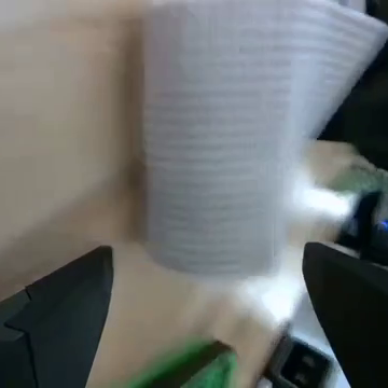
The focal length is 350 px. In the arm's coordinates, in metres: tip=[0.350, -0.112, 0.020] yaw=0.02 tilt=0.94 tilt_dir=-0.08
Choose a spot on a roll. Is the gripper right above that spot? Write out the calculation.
Roll: pixel (213, 141)
Spot straight below the gripper: (197, 255)
Offset right in the picture ≈ 0.001 m
Offset up in the picture ≈ 0.037 m
Picture right, in the arm's axes = (cos(yaw), sin(yaw)) = (cos(0.02), sin(0.02)) = (1.000, 0.020)
Picture up, in the arm's axes = (-sin(yaw), cos(yaw)) = (-0.020, 1.000)
Move = offset right × picture right + offset up × picture up = 0.001 × (1.000, 0.020) + 0.037 × (-0.020, 1.000) = (0.000, 0.037) m
New position = tip + move = (0.350, -0.112) + (0.000, 0.037) = (0.350, -0.075) m
Length of the move = √(0.000² + 0.037²) = 0.037 m
Lined up (within 0.02 m)? 0.037 ≥ 0.02, so no
